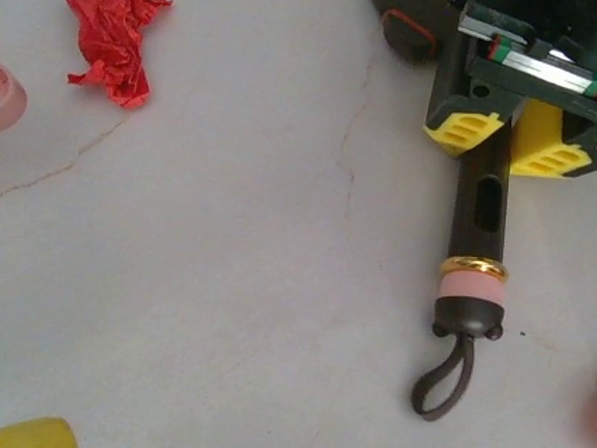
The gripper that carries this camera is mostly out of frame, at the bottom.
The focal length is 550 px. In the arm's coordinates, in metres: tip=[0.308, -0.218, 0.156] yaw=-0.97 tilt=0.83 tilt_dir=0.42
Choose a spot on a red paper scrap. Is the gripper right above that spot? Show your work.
Red paper scrap: at (114, 11)
Where the gripper would land: (290, 446)
Error right in the picture ~ -0.085 m
Error up in the picture ~ 0.182 m
Picture right, in the arm's axes = (cos(yaw), sin(yaw)) = (cos(-0.97), sin(-0.97)) = (0.565, -0.825)
Picture up, in the arm's axes = (-sin(yaw), cos(yaw)) = (0.825, 0.565)
Move = error right * picture right + error up * picture up = -0.085 * (0.565, -0.825) + 0.182 * (0.825, 0.565) = (0.102, 0.173) m
Target = tip + move = (0.308, -0.218) + (0.102, 0.173) = (0.410, -0.045) m
Distance to move = sqrt(0.102**2 + 0.173**2) = 0.201 m
Lined up (within 0.02 m)? 0.201 >= 0.02, so no
